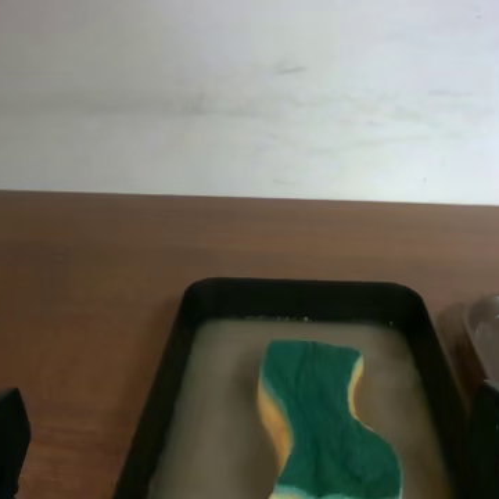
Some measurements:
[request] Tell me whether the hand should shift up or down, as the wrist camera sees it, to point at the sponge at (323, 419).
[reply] down
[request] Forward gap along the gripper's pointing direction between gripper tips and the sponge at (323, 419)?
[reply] 4.8 in
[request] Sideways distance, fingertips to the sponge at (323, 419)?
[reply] 1.7 in right
